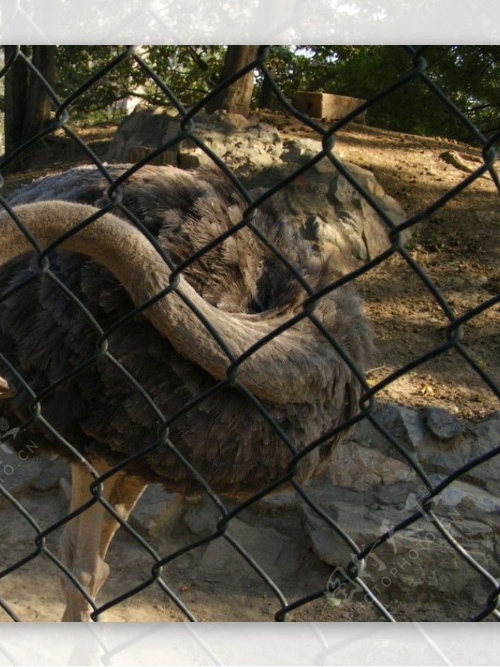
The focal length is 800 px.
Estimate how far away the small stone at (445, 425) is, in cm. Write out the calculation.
Edges: (423, 407), (458, 436)
Physical size ≈ 21.8 cm
Apparent size = √((458 − 423)² + (436 − 407)²) = 45 px
Distance = focal length × physical size / apparent size = 800 × 21.8 / 45 = 387.6 cm
